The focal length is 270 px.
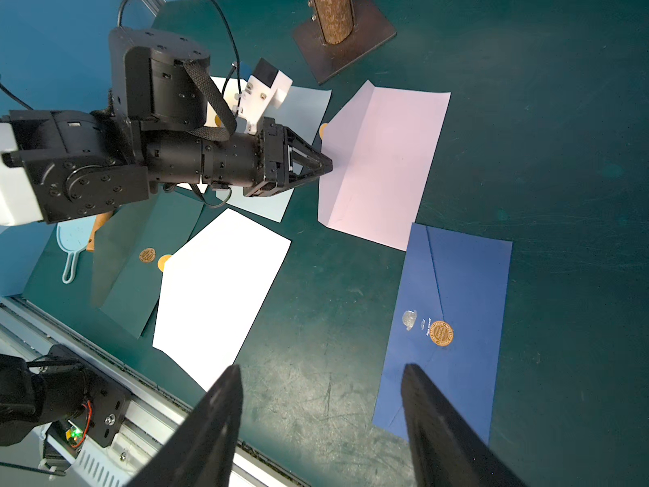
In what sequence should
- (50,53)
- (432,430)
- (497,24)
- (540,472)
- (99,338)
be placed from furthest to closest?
1. (50,53)
2. (99,338)
3. (497,24)
4. (540,472)
5. (432,430)

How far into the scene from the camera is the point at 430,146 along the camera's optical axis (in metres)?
0.376

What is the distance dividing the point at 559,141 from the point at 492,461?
39.9 centimetres

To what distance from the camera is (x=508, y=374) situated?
29.6 centimetres

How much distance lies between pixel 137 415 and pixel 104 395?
6.5cm

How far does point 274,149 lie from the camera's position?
28.6cm

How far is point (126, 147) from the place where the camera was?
22.5cm

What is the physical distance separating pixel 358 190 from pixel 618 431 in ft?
1.119

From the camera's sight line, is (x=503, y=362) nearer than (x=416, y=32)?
Yes

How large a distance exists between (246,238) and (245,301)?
0.295ft

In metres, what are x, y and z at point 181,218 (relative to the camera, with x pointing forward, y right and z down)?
(0.468, -0.252, -0.042)

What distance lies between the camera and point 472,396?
0.984 ft

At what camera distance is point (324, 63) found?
18.02 inches

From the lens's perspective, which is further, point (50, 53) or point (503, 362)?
point (50, 53)

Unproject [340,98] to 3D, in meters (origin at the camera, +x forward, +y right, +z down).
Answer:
(0.436, 0.026, -0.222)

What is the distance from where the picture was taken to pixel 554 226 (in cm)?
31.5

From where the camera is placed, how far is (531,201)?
0.327 meters
